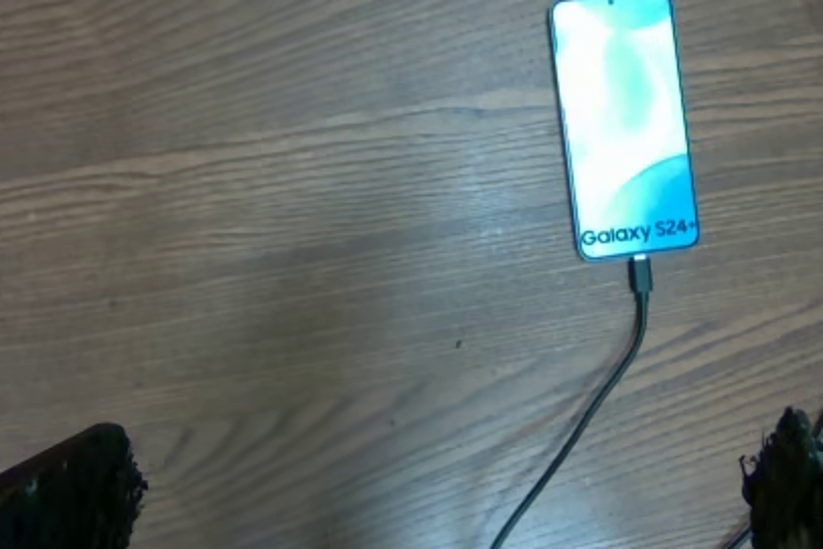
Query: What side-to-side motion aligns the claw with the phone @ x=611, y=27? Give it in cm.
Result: 9.2 cm right
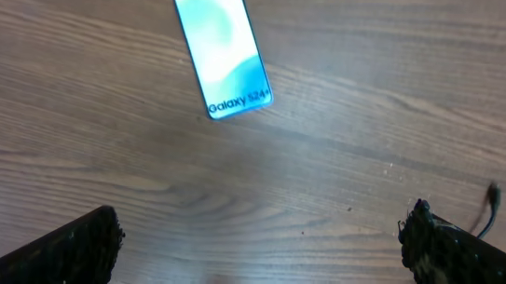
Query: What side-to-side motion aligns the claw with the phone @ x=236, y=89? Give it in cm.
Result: 3.4 cm left
